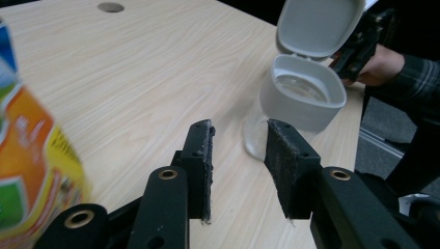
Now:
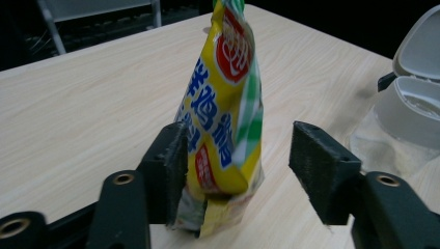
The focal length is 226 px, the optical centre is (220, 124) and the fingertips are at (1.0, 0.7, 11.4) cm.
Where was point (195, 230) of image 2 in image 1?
out of view
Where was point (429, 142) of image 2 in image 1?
[302, 125]
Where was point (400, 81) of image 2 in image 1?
[278, 60]
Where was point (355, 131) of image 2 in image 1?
[249, 115]
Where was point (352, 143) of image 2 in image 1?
[246, 129]
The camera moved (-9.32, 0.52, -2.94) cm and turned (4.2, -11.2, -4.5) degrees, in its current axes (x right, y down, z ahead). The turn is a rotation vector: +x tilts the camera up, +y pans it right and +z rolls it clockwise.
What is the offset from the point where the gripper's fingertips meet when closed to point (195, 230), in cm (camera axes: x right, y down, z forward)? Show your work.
In image 1: out of view, so can't triangulate
Estimated depth: about 19.9 cm
Right of the camera = (x - centre x) * depth / focal length = (195 - 220) * 19.9 / 226 = -2.2 cm
Down from the camera = (y - centre y) * depth / focal length = (230 - 124) * 19.9 / 226 = 9.3 cm
Offset = (right, down, depth) - fingertips = (-2.2, 9.3, 19.9) - (1.0, 0.7, 11.4) = (-3.2, 8.6, 8.5) cm
Between the fingers? no
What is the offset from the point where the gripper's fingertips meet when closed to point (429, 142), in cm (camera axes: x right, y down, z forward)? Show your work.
In image 1: (302, 125)
Lens distortion: small
Corrected for the turn = (302, 125) rotated by (-4.2, 11.2, 4.5) degrees = (356, 152)
Shift in x = 356 - 429 = -73 px
Pixels from centre = 356 - 220 = 136 px
Depth = (focal length * move right - pixels from centre * move ahead) / shift = (226 * (-9.32) - 136 * (-2.94)) / (-73) = (-2106.32 - (-399.84)) / (-73) = -1706.48 / (-73) = 23.4 cm
Right of the camera: about 21.8 cm
Down from the camera: about 1.9 cm
Offset = (right, down, depth) - fingertips = (21.8, 1.9, 23.4) - (1.0, 0.7, 11.4) = (20.8, 1.2, 12.0) cm
Between the fingers? no
